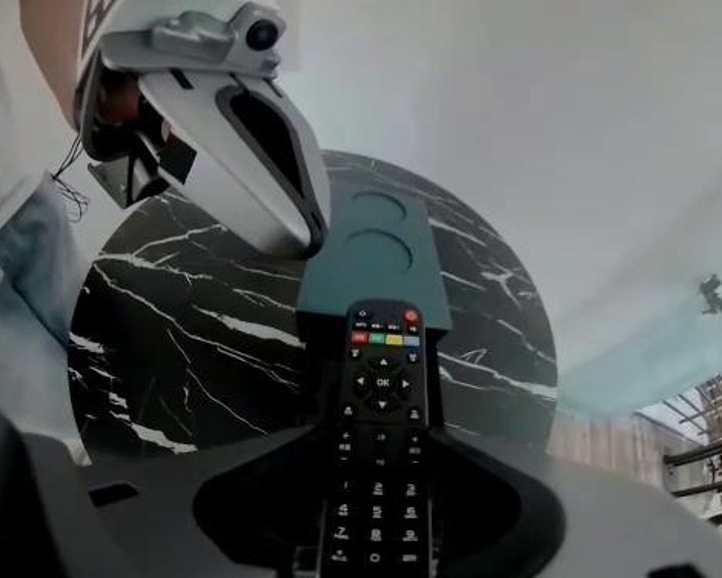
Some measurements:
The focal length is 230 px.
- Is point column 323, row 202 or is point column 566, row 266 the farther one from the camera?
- The farther one is point column 566, row 266.
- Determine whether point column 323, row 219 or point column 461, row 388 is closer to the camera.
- I'd say point column 323, row 219.
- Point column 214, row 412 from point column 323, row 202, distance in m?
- About 0.216 m, straight-line.
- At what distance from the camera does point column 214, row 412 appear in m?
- Maybe 0.188 m.
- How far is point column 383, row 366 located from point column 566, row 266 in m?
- Somewhere around 0.788 m.
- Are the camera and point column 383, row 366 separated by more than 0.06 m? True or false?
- true
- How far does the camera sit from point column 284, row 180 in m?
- Depth: 0.096 m.
